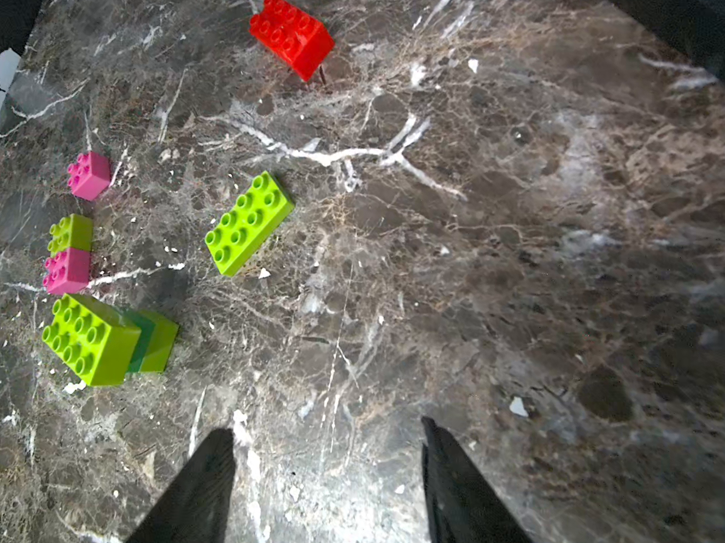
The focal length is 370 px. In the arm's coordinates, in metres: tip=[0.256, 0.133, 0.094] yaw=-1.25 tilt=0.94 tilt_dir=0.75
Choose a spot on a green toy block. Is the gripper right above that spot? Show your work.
Green toy block: pixel (264, 205)
Going straight down, the gripper lands at: (421, 417)
Error right in the picture ≈ -0.086 m
Error up in the picture ≈ 0.110 m
Picture right, in the arm's axes = (cos(yaw), sin(yaw)) = (cos(-1.25), sin(-1.25)) = (0.315, -0.949)
Picture up, in the arm's axes = (-sin(yaw), cos(yaw)) = (0.949, 0.315)
Move = error right × picture right + error up × picture up = -0.086 × (0.315, -0.949) + 0.110 × (0.949, 0.315) = (0.077, 0.116) m
New position = tip + move = (0.256, 0.133) + (0.077, 0.116) = (0.333, 0.249) m
Distance to move = √(0.077² + 0.116²) = 0.139 m
Lined up (within 0.02 m)? 0.139 ≥ 0.02, so no
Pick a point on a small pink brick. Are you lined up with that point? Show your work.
Small pink brick: pixel (89, 173)
Going straight down, the gripper lands at: (421, 417)
Error right in the picture ≈ -0.294 m
Error up in the picture ≈ 0.182 m
Picture right, in the arm's axes = (cos(yaw), sin(yaw)) = (cos(-1.25), sin(-1.25)) = (0.315, -0.949)
Picture up, in the arm's axes = (-sin(yaw), cos(yaw)) = (0.949, 0.315)
Move = error right × picture right + error up × picture up = -0.294 × (0.315, -0.949) + 0.182 × (0.949, 0.315) = (0.080, 0.336) m
New position = tip + move = (0.256, 0.133) + (0.080, 0.336) = (0.336, 0.469) m
Distance to move = √(0.080² + 0.336²) = 0.345 m
Lined up (within 0.02 m)? 0.345 ≥ 0.02, so no
